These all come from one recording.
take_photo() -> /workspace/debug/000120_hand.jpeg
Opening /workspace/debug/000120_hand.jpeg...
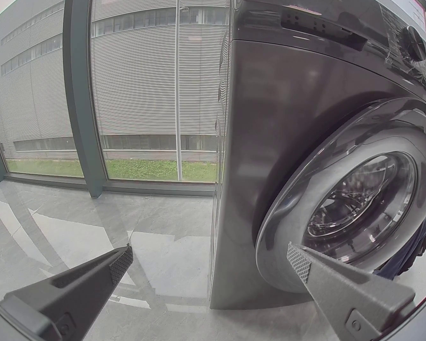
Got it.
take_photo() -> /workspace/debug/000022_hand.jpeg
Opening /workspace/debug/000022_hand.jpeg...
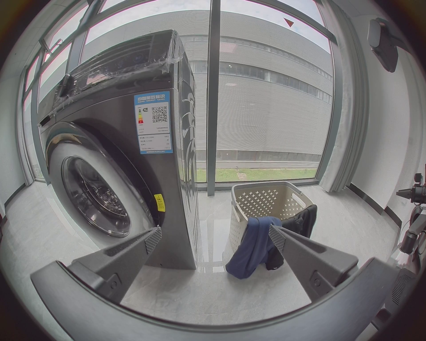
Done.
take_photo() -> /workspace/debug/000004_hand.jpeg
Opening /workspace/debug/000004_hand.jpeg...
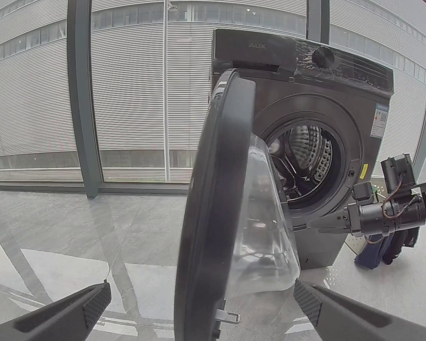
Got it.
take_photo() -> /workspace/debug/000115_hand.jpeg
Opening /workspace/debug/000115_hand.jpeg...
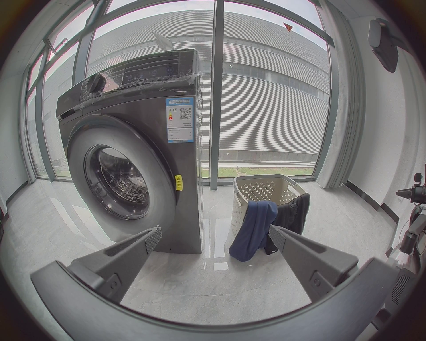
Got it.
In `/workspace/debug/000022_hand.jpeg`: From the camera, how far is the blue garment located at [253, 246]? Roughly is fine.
354 millimetres.

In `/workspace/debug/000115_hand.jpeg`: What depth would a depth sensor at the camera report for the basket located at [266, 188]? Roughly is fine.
Depth: 718 millimetres.

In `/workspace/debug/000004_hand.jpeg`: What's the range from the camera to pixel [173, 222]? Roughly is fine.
Close to 1056 millimetres.

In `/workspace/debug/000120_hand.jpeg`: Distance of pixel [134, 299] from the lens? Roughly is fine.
Around 480 millimetres.

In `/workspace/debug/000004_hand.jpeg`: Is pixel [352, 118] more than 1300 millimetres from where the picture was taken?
no

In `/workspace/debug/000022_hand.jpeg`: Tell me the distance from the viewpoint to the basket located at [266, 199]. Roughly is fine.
643 millimetres, roughly.

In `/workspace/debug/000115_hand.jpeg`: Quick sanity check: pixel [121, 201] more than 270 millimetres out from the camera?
yes

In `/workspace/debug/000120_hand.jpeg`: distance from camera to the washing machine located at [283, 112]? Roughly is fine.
Close to 181 millimetres.

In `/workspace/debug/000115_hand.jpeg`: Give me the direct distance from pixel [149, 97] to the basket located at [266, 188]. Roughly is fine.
That's roughly 767 millimetres.

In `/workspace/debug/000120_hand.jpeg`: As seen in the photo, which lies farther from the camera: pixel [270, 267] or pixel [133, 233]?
Pixel [133, 233] is further away.

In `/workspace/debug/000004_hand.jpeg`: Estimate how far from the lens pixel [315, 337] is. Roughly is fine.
The depth is 473 millimetres.

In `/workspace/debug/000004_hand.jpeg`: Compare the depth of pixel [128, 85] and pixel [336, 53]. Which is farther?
Farther: pixel [128, 85]

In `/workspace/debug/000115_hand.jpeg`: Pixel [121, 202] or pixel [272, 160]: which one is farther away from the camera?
That would be pixel [272, 160].

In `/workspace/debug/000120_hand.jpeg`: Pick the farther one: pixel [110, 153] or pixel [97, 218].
It's pixel [110, 153].

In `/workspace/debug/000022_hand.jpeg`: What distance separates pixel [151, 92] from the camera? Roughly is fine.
155 millimetres from the camera.

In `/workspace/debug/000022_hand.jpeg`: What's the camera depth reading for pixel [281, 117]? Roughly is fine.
Its depth is about 933 millimetres.

